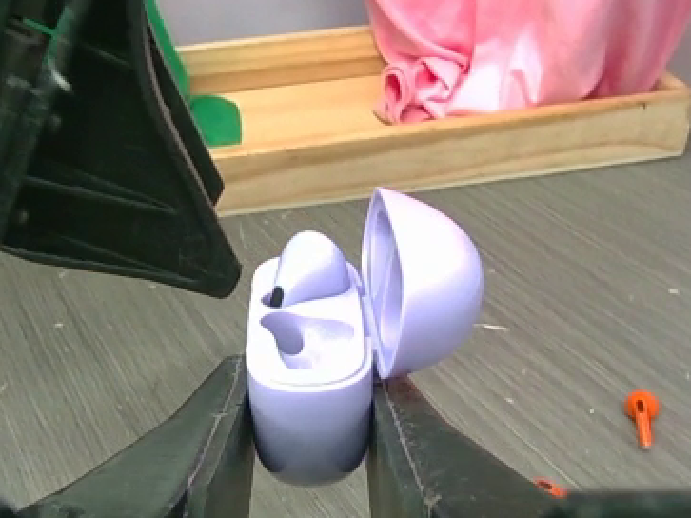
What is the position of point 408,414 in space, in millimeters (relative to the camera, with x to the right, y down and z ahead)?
(9, 23, 111)

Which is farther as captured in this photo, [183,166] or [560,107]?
[560,107]

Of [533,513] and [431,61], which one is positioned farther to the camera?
[431,61]

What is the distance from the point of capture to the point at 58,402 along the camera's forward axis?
41.3 centimetres

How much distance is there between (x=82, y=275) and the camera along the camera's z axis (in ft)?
1.681

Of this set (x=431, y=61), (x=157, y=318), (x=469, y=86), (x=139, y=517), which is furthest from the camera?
(x=431, y=61)

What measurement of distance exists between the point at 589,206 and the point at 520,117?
3.27 inches

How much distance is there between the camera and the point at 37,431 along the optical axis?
0.397m

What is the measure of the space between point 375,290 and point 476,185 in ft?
1.546

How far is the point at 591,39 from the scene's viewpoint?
551 mm

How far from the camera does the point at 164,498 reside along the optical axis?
7.8 cm

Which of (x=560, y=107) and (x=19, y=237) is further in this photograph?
(x=560, y=107)

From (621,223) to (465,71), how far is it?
25.2 centimetres

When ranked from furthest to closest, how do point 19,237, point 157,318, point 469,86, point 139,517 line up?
point 469,86, point 157,318, point 19,237, point 139,517

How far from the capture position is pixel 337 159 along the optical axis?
0.554 meters

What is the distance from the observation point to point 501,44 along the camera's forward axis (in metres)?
0.660

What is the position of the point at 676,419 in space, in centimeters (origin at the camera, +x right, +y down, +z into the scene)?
(17.1, 8.3, 38.7)

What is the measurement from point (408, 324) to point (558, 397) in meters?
0.317

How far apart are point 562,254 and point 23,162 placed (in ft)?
1.280

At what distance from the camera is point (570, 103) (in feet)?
1.936

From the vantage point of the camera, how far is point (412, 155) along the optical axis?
0.563 m

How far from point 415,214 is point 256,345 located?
3.4 centimetres

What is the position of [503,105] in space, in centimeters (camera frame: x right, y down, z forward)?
(12.9, -12.4, 61.9)
